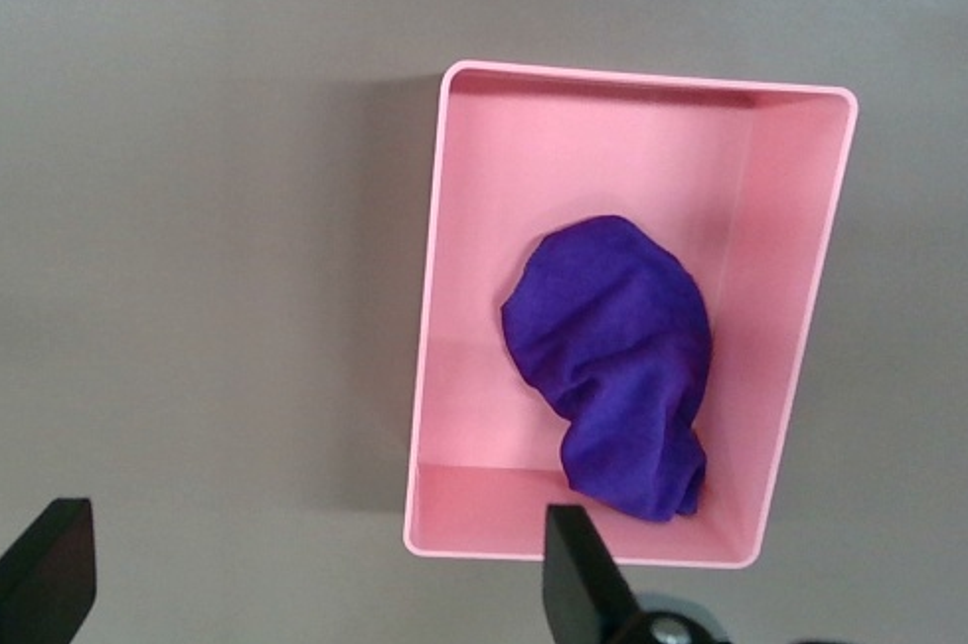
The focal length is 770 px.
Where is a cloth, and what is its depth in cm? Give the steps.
Pixel: (611, 358)
Endpoints: (562, 230), (692, 512)
Span in the image = √((692 - 562)² + (512 - 230)²) = 311 px
Actual span ≈ 23.1 cm
Depth = focal length × actual span / span in the image = 770 × 23.1 / 311 = 57.2 cm
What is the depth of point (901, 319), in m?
0.57
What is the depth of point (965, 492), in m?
0.61
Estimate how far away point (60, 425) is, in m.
0.59
